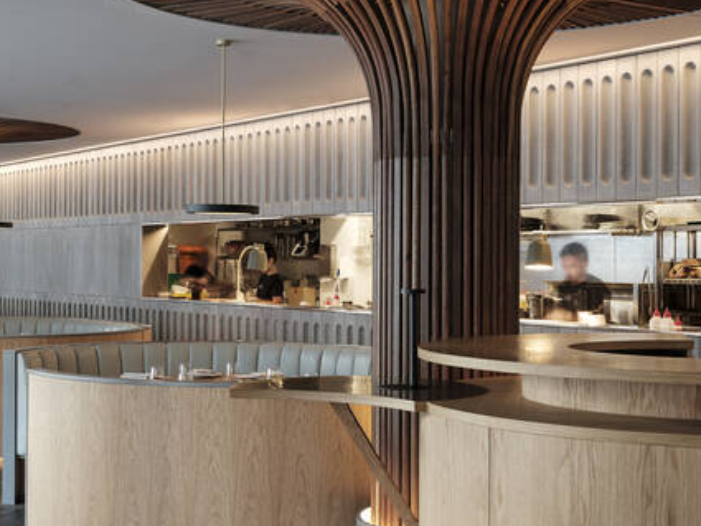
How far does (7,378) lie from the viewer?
7527mm

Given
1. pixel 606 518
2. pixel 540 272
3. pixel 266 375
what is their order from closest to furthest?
pixel 606 518 < pixel 266 375 < pixel 540 272

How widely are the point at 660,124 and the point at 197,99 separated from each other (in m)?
4.56

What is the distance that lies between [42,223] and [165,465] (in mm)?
11454

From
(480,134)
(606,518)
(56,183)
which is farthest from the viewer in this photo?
(56,183)

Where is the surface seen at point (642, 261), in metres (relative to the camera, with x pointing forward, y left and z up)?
(8.74, -2.30, 0.01)

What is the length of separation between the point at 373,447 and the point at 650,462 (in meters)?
1.90

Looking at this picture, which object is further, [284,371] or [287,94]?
[287,94]

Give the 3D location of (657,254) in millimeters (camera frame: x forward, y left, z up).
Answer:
(8620, -2384, 66)

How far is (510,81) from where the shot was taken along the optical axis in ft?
17.9

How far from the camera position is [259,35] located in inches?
299

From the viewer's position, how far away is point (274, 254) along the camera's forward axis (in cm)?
1281

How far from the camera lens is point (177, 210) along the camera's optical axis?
13.7 meters

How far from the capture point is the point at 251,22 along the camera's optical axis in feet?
23.2

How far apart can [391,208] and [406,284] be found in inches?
15.3

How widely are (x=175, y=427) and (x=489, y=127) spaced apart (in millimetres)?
2302

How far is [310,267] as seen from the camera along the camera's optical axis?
12255 mm

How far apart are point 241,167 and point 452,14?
7735mm

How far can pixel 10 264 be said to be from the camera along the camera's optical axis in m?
17.3

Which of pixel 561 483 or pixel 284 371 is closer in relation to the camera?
pixel 561 483

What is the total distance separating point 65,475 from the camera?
20.1 feet

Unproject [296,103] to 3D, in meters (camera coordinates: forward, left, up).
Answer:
(11.09, 0.56, 1.64)
